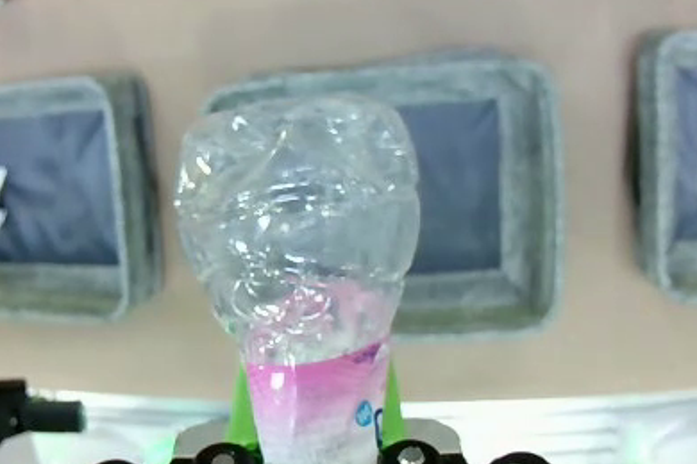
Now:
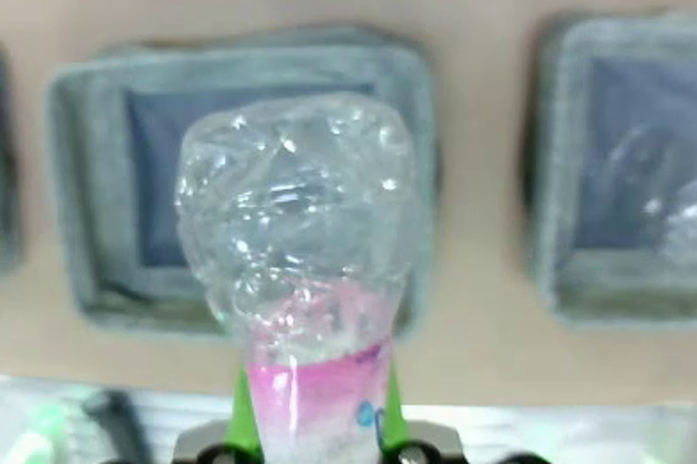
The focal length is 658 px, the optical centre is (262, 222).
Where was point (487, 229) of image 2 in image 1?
[599, 227]
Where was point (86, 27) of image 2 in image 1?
[227, 57]
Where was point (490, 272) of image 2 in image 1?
[604, 266]
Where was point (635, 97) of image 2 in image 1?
out of view
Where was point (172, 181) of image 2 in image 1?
hidden
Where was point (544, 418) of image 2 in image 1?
[642, 415]
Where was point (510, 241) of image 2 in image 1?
[620, 237]
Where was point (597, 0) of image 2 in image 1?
[680, 17]
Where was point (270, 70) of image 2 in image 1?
[405, 91]
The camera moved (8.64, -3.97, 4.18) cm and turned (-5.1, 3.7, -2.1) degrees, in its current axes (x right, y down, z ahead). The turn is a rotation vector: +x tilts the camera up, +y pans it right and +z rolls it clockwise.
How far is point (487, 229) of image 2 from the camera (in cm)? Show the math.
Match in image 1: (599, 227)
Lens distortion: too large to triangulate
Depth by eye ≈ 51.9 cm
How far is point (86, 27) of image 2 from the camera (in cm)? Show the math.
Match in image 1: (227, 57)
Lens distortion: too large to triangulate
Depth by eye ≈ 53.0 cm
